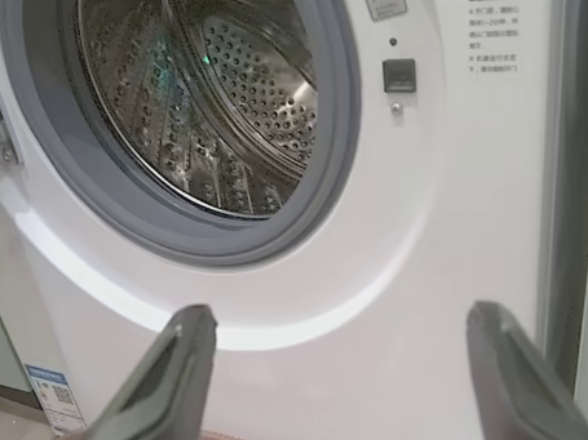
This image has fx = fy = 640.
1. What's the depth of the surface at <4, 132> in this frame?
Looks like 64.3 cm.
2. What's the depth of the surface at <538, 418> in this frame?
Looks like 7.7 cm.
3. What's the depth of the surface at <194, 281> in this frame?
Looks like 62.1 cm.
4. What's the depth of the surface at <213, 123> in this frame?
Looks like 56.4 cm.
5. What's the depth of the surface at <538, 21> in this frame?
Looks like 37.0 cm.
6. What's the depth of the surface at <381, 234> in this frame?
Looks like 49.9 cm.
